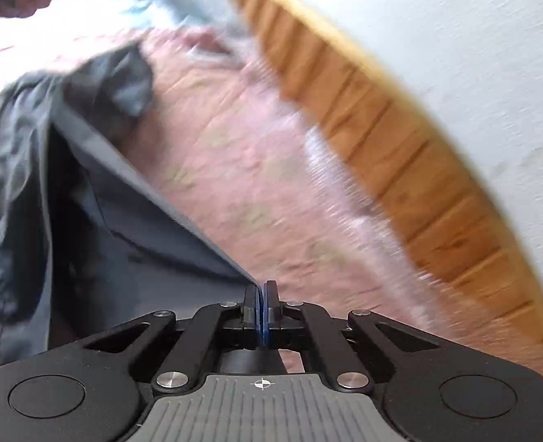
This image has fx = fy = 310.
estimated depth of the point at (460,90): 33.0 centimetres
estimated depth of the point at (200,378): 5.9 centimetres
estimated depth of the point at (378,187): 49.6 centimetres
